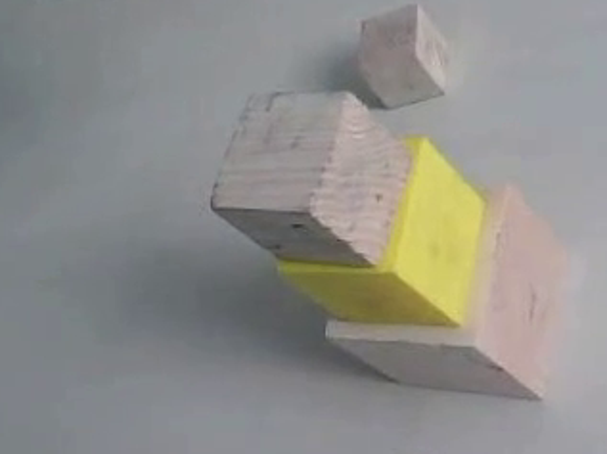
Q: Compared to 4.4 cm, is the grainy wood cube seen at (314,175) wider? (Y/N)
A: Y
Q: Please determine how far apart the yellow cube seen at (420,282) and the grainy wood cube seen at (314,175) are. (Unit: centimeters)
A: 7.0
